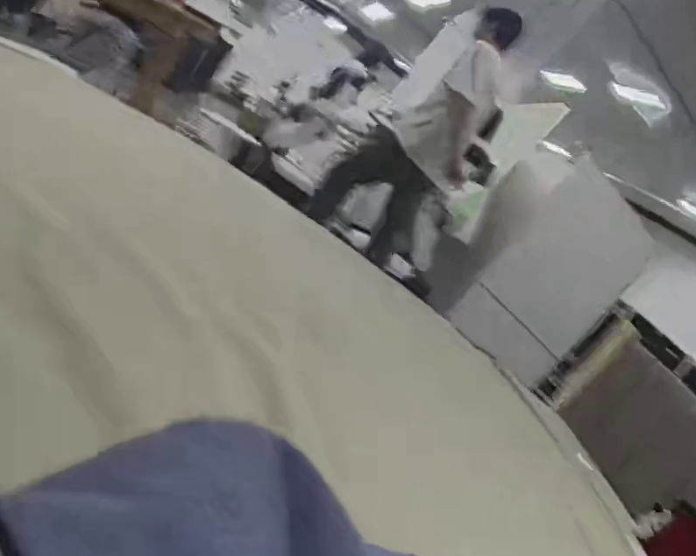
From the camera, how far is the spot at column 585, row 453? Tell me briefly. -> Maybe 1.24 metres.
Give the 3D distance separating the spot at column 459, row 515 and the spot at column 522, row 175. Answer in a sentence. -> It's about 3.85 metres.
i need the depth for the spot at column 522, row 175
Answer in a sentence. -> I'd say 3.84 metres.
